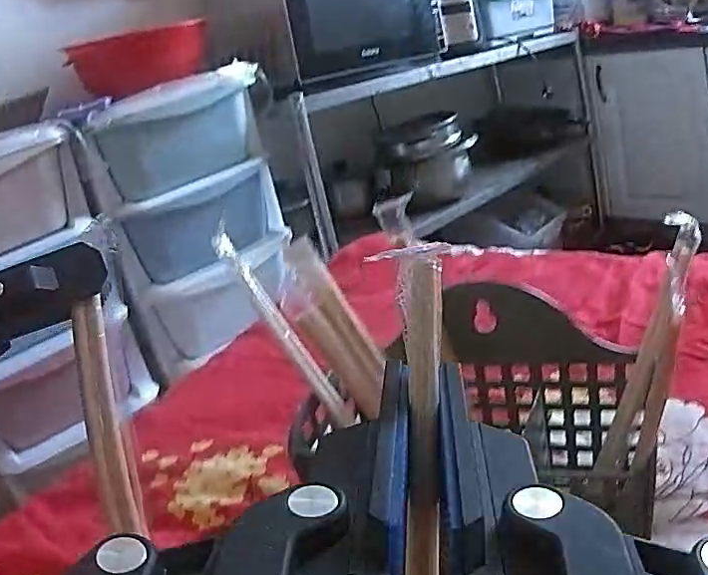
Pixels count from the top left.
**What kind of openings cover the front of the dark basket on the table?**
It has a grid of small square holes.

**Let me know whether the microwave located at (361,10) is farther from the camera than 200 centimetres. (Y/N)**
N.

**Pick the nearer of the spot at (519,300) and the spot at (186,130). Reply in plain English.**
That would be the spot at (519,300).

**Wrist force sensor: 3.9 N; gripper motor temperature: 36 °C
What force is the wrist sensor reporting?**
3.9 N

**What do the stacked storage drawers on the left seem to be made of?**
Plastic

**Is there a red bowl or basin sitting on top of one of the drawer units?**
Yes, there is.

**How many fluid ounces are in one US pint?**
There are 16 US fluid ounces in one US pint.

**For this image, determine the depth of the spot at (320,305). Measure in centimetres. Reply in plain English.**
Roughly 25.3 centimetres.

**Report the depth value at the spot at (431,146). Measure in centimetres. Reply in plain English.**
I'd say 143.7 centimetres.

